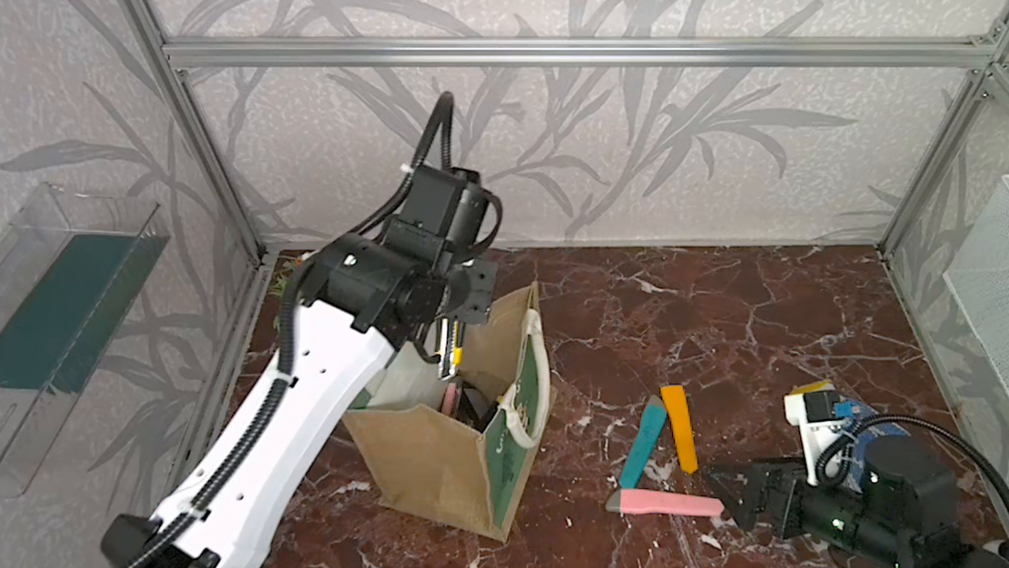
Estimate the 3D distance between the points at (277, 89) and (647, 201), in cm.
64.0
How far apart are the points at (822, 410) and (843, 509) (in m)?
0.093
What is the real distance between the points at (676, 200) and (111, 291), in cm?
88.1
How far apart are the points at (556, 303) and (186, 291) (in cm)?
60.2
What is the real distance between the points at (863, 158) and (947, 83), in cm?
16.2
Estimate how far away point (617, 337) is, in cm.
110.9
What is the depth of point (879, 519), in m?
0.582
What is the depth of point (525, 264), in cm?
121.5
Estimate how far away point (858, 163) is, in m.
1.147
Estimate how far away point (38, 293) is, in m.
0.734
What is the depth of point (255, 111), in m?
1.052
